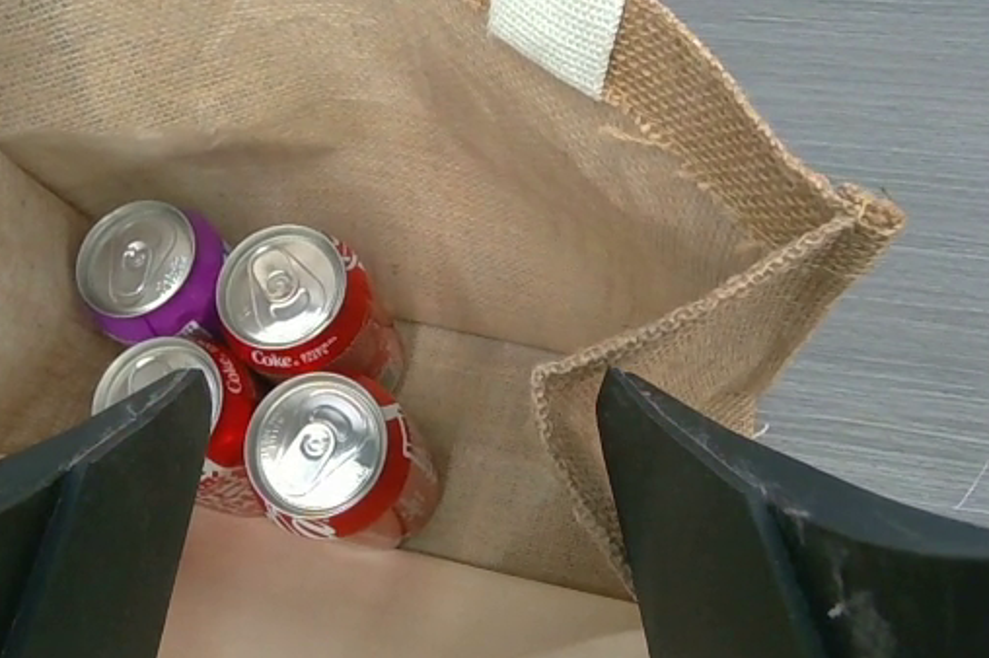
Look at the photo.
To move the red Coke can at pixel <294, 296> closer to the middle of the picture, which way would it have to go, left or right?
Right.

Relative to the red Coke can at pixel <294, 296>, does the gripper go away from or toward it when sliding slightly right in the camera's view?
Away from.

